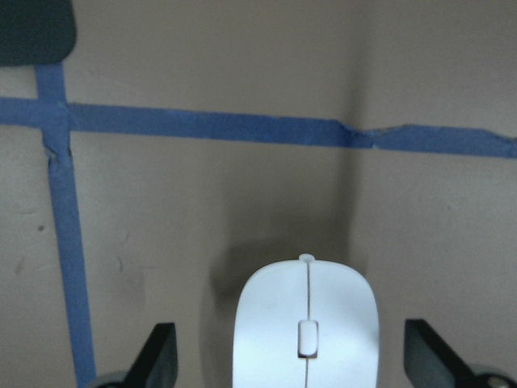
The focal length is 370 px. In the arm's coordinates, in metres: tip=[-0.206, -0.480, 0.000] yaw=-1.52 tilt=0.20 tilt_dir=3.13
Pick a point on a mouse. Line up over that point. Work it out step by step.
Mouse: at (306, 312)
Spot straight below the gripper: (288, 331)
Error right in the image: about 0.005 m
Error up in the image: about 0.021 m
Image right, in the arm's axes = (cos(yaw), sin(yaw)) = (cos(-1.52), sin(-1.52)) = (0.051, -0.999)
Image up, in the arm's axes = (-sin(yaw), cos(yaw)) = (0.999, 0.051)
Move = error right * image right + error up * image up = 0.005 * (0.051, -0.999) + 0.021 * (0.999, 0.051) = (0.021, -0.004) m
New position = tip + move = (-0.206, -0.480) + (0.021, -0.004) = (-0.185, -0.484) m
Distance to move = sqrt(0.021^2 + (-0.004)^2) = 0.021 m
Lined up before the move (within 0.02 m)? 0.021 >= 0.02, so no
